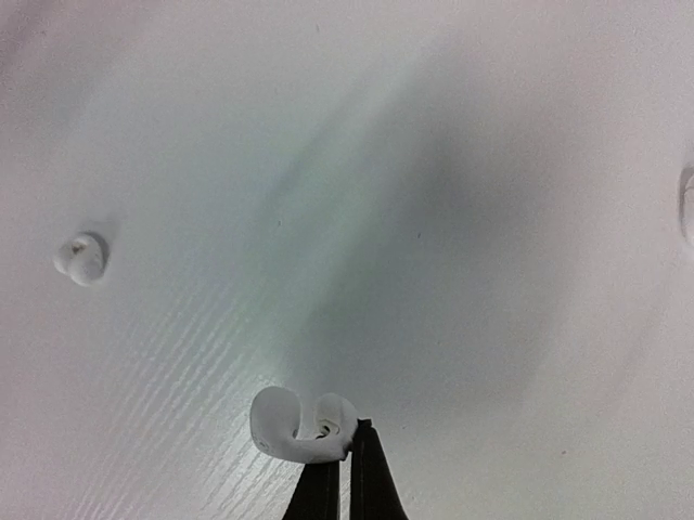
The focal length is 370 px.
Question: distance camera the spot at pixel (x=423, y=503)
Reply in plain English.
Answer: In camera coordinates, the spot at pixel (x=423, y=503) has a depth of 0.137 m.

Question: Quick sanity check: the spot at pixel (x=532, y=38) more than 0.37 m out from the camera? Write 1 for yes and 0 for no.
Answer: 0

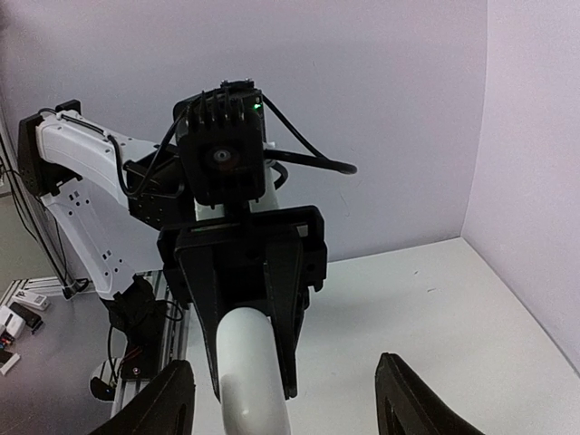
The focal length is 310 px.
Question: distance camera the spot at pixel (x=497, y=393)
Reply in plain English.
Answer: In camera coordinates, the spot at pixel (x=497, y=393) has a depth of 0.377 m.

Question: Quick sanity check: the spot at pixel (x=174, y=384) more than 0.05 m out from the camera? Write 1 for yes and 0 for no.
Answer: 1

